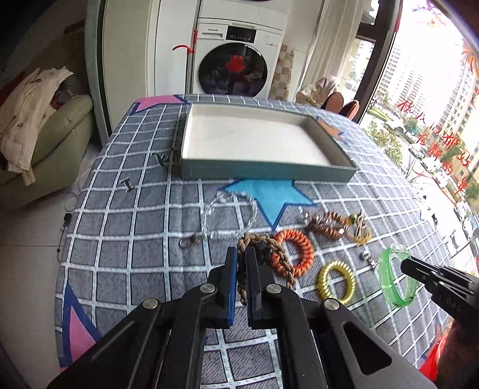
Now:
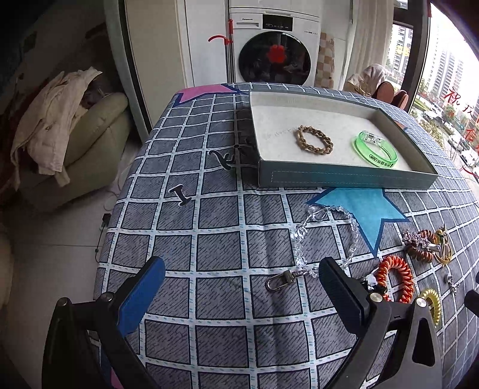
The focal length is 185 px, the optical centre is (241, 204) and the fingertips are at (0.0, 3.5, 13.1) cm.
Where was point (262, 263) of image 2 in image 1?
[177, 229]
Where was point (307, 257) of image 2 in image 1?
[211, 226]
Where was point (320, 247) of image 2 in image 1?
[223, 220]
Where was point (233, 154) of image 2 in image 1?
[168, 155]
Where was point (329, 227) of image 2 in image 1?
[233, 207]
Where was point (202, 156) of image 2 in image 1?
[146, 157]
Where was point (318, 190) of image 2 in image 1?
[229, 180]
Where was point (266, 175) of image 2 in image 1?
[186, 170]
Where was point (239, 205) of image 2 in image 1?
[166, 191]
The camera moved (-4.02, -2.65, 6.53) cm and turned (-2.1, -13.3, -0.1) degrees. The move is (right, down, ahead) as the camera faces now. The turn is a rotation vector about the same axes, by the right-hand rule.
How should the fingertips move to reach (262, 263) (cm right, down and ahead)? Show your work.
Match in image 1: (177, 229)
Lens distortion: small
With the camera's turn undone = (177, 229) rotated by (2.1, 13.3, 0.1) degrees = (222, 221)
Disparity in y = 221 - 263 = -42 px
Pixels from centre = 221 - 204 = 17 px
Depth = (focal length · move down - pixels from centre · move ahead) / disparity = (185 · (-2.65) - 17 · 6.53) / (-42) = (-490.25 - 111.01) / (-42) = -601.26 / (-42) = 14.3 cm
Right of the camera ≈ 1.7 cm
Down from the camera ≈ 4.7 cm
Offset = (right, down, depth) - fingertips = (1.7, 4.7, 14.3) - (0.0, 3.5, 13.1) = (1.7, 1.2, 1.2) cm
Between the fingers? maybe
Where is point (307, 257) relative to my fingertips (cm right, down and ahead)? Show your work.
Match in image 1: (211, 226)
Lens distortion: too large to triangulate
Estimated depth ≈ 14.2 cm
Right of the camera ≈ 5.5 cm
Down from the camera ≈ 4.3 cm
Offset = (right, down, depth) - fingertips = (5.5, 4.3, 14.2) - (0.0, 3.5, 13.1) = (5.5, 0.8, 1.1) cm
Between the fingers? no
